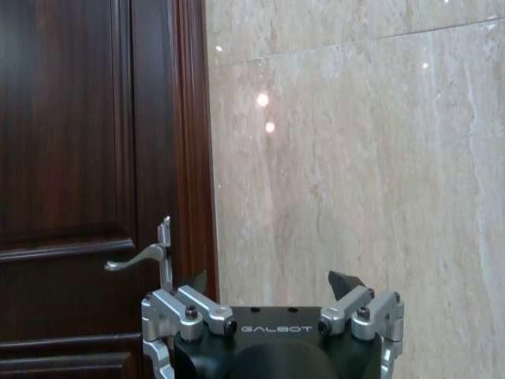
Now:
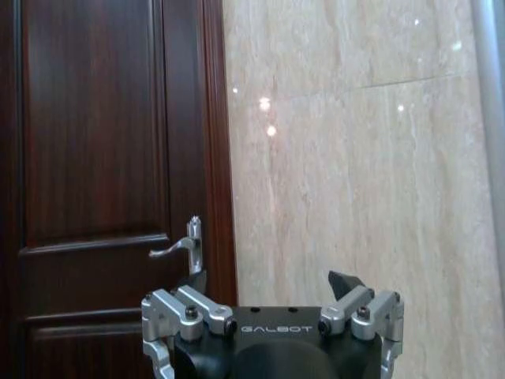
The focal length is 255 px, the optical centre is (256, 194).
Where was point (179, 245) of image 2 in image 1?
[144, 255]
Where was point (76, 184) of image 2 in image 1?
[16, 175]
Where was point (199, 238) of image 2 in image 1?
[171, 246]
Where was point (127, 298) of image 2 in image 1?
[80, 322]
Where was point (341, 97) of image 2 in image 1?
[366, 49]
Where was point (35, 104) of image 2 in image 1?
out of view
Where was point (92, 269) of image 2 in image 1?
[36, 285]
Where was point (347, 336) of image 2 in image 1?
on the gripper
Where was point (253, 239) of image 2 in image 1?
[243, 248]
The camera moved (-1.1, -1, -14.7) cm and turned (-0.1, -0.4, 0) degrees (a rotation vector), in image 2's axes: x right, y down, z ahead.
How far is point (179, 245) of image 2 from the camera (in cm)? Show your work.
In image 1: (144, 255)
Lens distortion: small, but non-square pixels can throw off triangulation
Depth by eye ≈ 57.8 cm
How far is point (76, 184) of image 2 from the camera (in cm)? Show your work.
In image 1: (16, 175)
Lens distortion: small
With the camera's turn undone = (16, 175) rotated by (0.1, 0.4, 0) degrees = (19, 175)
Parallax in x = 19 - 76 = -57 px
Pixels from centre = 19 - 256 = -237 px
Depth = (focal length × move right - pixels from centre × move ahead) / parallax = (255 × (-1.1) - (-237) × (-14.7)) / (-57) = (-280.5 - 3483.9) / (-57) = -3764.4 / (-57) = 66.0 cm
